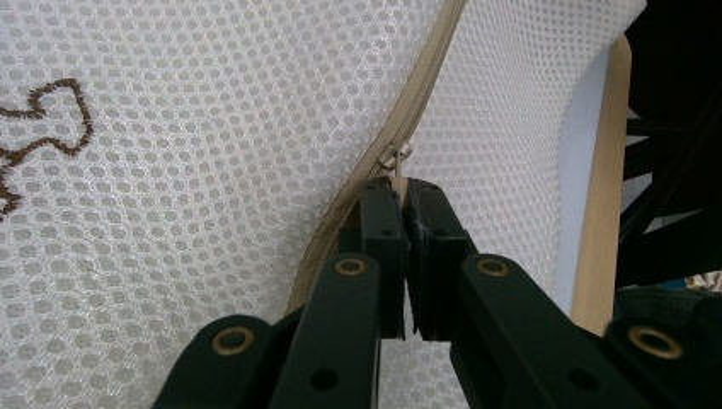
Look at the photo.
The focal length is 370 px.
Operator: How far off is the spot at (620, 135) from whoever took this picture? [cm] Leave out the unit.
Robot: 24.7
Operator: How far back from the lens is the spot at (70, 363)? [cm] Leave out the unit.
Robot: 9.0
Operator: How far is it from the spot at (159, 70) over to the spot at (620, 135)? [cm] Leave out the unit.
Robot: 27.3
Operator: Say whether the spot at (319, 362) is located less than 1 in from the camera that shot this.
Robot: No.
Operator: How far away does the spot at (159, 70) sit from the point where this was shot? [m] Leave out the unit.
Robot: 0.118
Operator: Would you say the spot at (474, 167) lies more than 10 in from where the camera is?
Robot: No.
